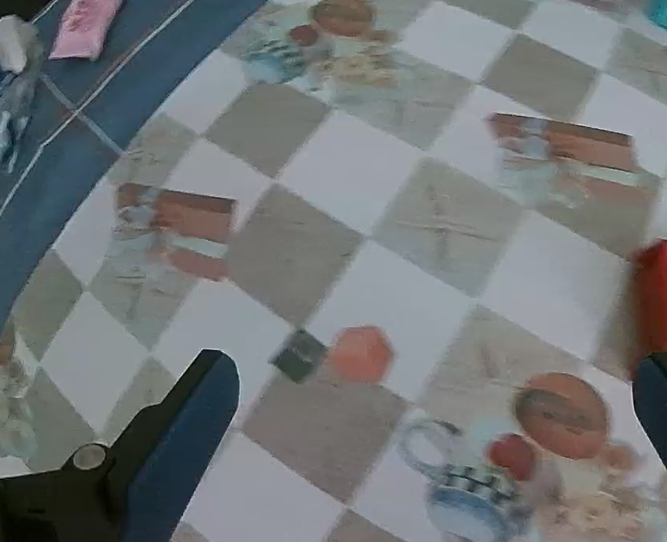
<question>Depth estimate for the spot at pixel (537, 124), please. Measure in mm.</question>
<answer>264</answer>
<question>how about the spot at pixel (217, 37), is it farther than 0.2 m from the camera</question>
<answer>Yes</answer>
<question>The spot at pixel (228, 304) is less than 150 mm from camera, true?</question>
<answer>No</answer>
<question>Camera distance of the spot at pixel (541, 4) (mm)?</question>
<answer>297</answer>
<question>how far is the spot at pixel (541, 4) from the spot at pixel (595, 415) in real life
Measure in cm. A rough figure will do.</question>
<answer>29</answer>
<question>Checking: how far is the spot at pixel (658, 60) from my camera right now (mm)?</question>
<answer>265</answer>
